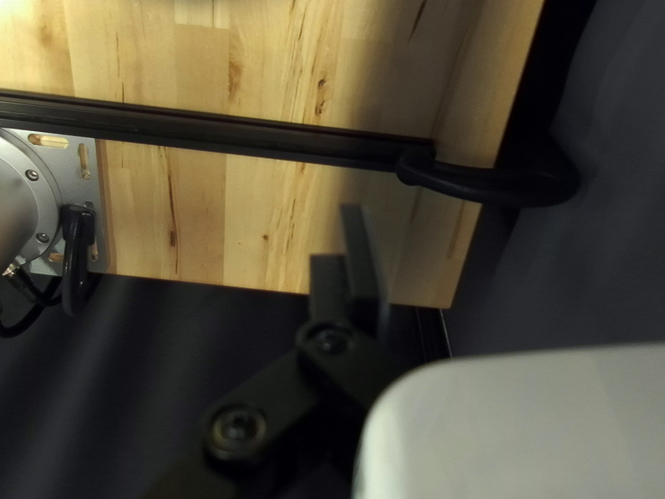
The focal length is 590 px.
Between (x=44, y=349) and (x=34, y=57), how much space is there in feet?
1.155

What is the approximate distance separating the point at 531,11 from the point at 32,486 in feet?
1.804

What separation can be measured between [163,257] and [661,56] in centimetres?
38.5

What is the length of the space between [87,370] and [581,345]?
18.64 inches

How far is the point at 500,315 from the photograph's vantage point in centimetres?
59.4

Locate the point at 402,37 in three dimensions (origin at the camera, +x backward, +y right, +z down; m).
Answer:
(-0.372, 0.044, -0.134)

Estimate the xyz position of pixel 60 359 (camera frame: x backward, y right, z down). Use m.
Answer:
(-0.610, -0.290, 0.117)

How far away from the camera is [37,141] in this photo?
16.04 inches

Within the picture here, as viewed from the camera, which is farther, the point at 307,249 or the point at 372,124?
the point at 307,249

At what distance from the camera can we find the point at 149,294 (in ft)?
2.214

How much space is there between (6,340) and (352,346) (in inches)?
24.63

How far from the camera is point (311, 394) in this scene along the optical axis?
100mm

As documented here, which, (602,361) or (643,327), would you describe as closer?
(602,361)

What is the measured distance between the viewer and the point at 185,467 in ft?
0.295

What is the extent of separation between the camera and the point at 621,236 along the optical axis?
42.3 centimetres

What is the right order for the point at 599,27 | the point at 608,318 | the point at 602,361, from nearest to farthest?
the point at 602,361 → the point at 608,318 → the point at 599,27

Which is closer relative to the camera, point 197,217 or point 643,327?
point 643,327

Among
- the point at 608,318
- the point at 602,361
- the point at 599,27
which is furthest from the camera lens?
the point at 599,27

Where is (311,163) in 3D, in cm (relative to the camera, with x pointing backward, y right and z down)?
(-42.1, -1.6, -6.2)

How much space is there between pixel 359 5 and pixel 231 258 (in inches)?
8.56

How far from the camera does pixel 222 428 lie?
0.301 ft

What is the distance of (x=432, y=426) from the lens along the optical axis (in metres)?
0.072

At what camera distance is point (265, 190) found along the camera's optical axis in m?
0.436
